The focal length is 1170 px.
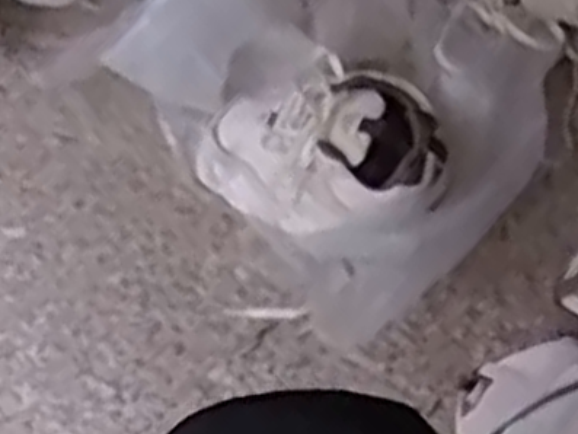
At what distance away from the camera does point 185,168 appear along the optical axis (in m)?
1.12

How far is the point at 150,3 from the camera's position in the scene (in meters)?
1.14

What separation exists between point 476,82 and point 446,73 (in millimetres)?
30

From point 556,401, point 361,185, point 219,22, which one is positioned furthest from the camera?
point 219,22

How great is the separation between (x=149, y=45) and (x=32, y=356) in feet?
1.03

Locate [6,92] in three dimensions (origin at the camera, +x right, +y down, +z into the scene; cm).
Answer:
(-28.8, -12.7, 120.8)

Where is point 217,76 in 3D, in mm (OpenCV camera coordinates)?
(-67, -132, 1110)

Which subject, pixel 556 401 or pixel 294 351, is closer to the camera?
pixel 556 401

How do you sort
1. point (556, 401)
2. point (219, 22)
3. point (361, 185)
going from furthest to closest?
point (219, 22) > point (361, 185) > point (556, 401)

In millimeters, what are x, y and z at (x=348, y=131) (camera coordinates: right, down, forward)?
(51, -72, 998)

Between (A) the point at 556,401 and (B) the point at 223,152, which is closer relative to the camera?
(A) the point at 556,401

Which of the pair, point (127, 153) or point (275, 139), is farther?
point (127, 153)

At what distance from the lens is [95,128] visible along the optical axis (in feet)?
3.88

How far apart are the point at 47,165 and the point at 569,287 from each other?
530 millimetres

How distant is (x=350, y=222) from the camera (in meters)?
0.99

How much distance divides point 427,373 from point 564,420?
178 mm

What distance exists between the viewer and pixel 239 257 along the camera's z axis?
3.450 feet

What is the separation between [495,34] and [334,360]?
349mm

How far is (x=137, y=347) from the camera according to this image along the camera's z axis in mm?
1010

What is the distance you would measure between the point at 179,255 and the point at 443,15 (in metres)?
0.35

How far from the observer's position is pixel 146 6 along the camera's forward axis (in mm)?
1143

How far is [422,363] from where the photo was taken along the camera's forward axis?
0.97 meters

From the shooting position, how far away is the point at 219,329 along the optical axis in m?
1.01
